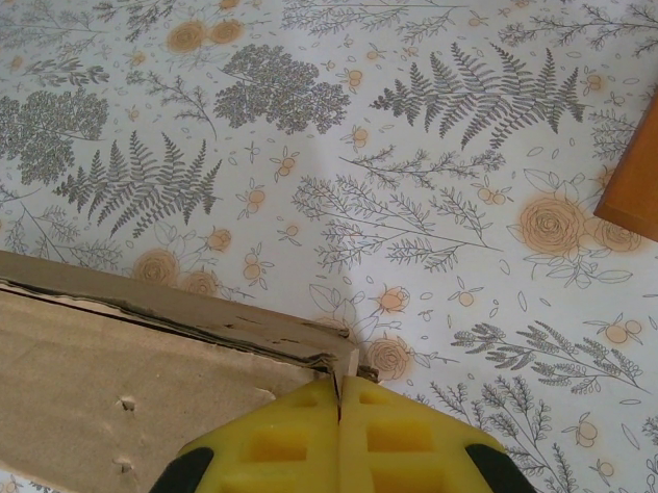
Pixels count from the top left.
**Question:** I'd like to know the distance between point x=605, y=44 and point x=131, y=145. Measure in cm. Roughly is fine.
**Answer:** 40 centimetres

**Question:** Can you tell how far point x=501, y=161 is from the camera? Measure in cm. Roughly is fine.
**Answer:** 29 centimetres

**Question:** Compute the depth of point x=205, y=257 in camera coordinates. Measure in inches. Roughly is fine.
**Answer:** 12 inches

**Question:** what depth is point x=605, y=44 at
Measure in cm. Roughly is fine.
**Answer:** 31 centimetres

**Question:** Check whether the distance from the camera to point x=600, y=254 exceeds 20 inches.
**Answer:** no

